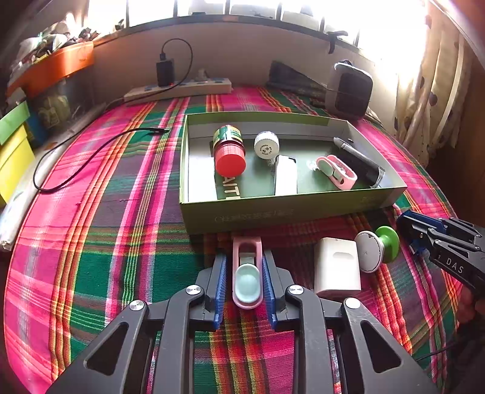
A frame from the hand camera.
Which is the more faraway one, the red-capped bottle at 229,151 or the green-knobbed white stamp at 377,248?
the red-capped bottle
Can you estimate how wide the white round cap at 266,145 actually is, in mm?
roughly 28 mm
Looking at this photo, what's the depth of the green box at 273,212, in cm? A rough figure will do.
roughly 13 cm
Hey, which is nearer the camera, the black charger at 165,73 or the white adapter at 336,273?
the white adapter
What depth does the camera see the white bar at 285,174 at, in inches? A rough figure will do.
roughly 7 in
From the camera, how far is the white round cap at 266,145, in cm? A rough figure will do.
roughly 19 cm
